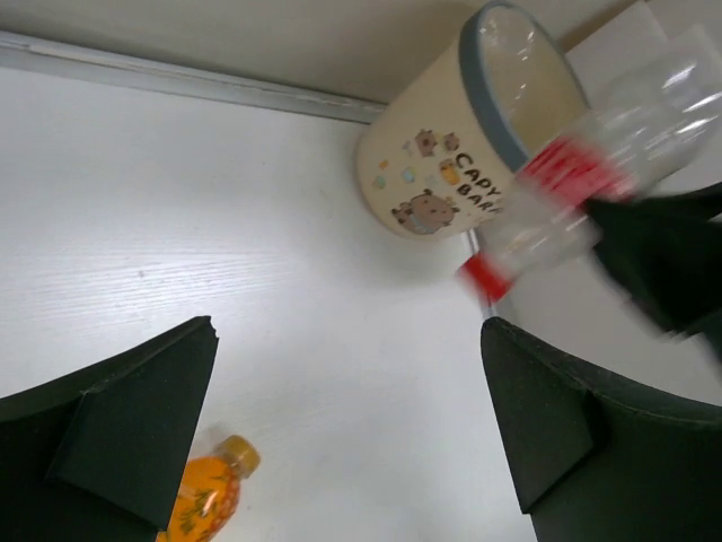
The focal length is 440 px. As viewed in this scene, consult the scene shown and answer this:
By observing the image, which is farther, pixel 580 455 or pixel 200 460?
pixel 200 460

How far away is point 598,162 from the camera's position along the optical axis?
0.218m

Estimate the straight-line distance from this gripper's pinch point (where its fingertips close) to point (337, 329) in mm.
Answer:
405

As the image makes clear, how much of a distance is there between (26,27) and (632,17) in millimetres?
756

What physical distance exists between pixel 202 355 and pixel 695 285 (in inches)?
8.95

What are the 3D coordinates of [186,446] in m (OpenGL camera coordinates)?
(-0.051, -0.049, -0.127)

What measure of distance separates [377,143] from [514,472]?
1.712ft

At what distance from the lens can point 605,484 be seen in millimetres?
73

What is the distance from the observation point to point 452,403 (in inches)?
24.99

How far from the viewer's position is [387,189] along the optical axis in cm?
58.5

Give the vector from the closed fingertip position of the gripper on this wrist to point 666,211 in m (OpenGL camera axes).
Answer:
(0.153, 0.048, -0.063)

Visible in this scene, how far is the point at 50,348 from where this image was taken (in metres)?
0.372

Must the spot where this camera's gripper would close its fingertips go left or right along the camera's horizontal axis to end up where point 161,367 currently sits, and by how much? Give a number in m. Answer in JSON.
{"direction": "left", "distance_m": 0.046}

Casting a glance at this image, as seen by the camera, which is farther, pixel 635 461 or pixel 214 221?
pixel 214 221

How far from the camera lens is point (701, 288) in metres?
0.214

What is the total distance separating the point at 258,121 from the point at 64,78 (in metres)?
0.208

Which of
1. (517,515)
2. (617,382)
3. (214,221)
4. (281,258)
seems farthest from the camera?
(517,515)

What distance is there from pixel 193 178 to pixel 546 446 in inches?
18.86

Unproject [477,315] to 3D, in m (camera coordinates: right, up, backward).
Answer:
(0.185, -0.062, -0.720)

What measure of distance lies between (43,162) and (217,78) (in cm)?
23.3

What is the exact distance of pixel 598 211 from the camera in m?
0.217

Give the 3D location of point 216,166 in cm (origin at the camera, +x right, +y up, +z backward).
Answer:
(-17.2, 12.8, -51.0)

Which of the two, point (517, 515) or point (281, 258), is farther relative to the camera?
point (517, 515)

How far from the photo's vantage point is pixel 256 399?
467 mm

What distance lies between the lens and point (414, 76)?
68.8 cm

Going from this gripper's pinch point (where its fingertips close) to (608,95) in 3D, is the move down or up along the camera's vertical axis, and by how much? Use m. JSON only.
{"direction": "up", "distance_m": 0.116}

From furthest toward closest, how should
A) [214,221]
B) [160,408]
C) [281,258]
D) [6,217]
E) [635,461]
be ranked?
[281,258] > [214,221] > [6,217] > [160,408] > [635,461]
